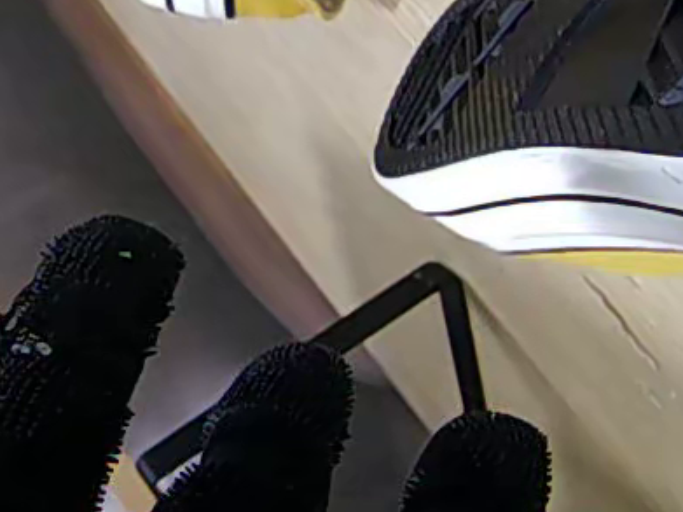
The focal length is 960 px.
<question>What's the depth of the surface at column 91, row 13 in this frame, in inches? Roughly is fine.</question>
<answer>Around 24 inches.</answer>
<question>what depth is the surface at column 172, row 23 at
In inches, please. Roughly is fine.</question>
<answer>Around 21 inches.</answer>
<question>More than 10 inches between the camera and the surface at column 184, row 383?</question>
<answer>Yep.</answer>
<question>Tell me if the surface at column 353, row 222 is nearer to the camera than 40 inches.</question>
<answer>Yep.</answer>
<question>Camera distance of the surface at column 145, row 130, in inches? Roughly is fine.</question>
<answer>Around 24 inches.</answer>
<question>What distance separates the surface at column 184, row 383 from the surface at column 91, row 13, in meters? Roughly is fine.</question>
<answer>Around 0.26 meters.</answer>
